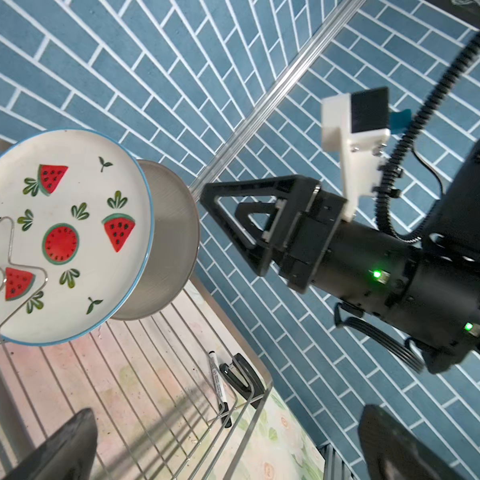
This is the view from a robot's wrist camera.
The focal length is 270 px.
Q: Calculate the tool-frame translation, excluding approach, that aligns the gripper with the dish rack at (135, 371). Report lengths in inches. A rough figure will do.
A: It's 5 in to the left and 8 in down.
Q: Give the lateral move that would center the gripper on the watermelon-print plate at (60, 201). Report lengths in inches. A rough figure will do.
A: Close to 7 in to the left.
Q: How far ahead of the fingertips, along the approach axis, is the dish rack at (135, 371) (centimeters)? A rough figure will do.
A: Around 21 cm to go.
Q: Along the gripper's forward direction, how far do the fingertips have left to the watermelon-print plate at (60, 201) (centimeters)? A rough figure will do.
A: About 22 cm, forward only.
